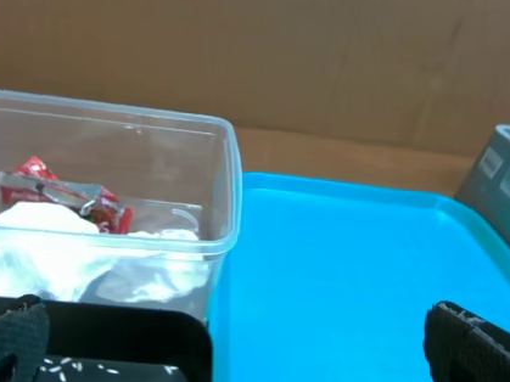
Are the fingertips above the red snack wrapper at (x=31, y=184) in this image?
no

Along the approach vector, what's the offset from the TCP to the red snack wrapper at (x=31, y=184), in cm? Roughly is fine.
about 23 centimeters

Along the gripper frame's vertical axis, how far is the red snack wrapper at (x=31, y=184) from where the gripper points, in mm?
down by 83 millimeters

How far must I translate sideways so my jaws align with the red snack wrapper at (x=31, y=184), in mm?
left by 180 millimeters

